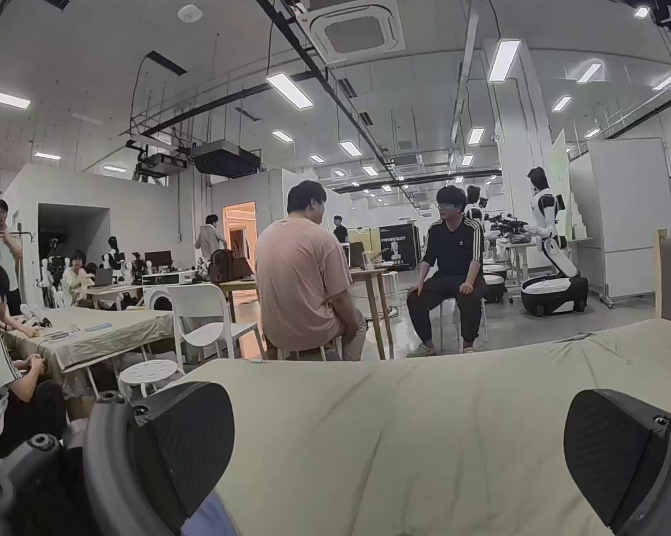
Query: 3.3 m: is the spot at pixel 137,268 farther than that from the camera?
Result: yes
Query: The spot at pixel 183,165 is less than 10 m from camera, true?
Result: yes
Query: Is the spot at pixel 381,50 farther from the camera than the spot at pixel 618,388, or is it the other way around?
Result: the spot at pixel 381,50
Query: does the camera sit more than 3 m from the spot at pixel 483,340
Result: no
